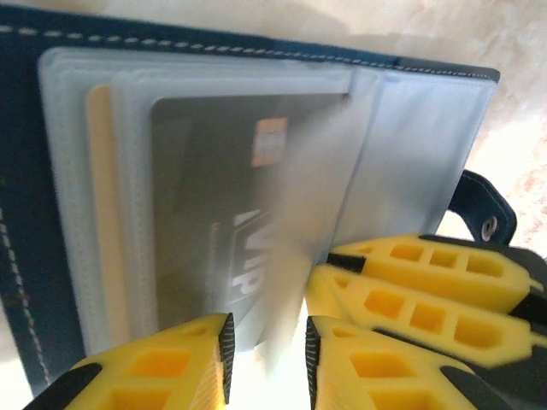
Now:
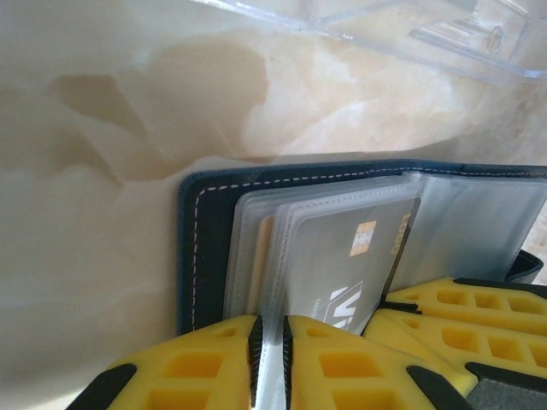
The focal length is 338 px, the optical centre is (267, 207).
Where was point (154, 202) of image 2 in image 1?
out of view
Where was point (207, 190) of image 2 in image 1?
out of view
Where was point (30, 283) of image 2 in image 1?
out of view
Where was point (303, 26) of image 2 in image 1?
out of view
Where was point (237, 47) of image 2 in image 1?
out of view
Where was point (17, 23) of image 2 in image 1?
out of view
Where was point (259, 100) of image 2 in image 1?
out of view
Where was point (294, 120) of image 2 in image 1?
out of view
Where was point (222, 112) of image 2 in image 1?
out of view
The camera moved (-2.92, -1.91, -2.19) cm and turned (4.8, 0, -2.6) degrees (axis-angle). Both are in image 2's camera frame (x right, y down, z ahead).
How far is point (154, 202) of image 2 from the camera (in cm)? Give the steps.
In image 1: out of view, so can't triangulate
Estimated depth ≈ 7.1 cm
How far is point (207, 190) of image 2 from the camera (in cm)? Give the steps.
In image 1: out of view, so can't triangulate
Estimated depth ≈ 7.2 cm
